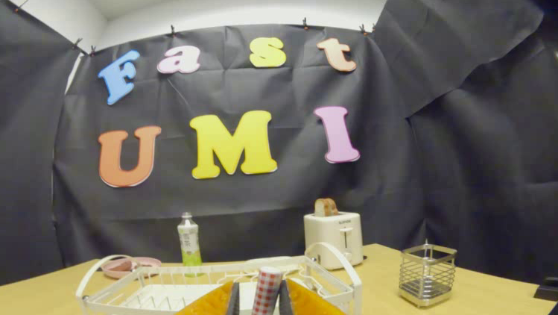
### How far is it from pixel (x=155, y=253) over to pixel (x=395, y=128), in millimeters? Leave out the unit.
1273

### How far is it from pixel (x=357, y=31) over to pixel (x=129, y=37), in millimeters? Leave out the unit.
1491

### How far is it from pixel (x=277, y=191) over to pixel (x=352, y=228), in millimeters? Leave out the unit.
416

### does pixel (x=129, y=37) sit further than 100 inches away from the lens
no

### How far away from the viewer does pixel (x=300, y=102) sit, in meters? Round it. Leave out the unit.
1.09

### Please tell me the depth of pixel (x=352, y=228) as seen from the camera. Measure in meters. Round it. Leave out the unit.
0.59

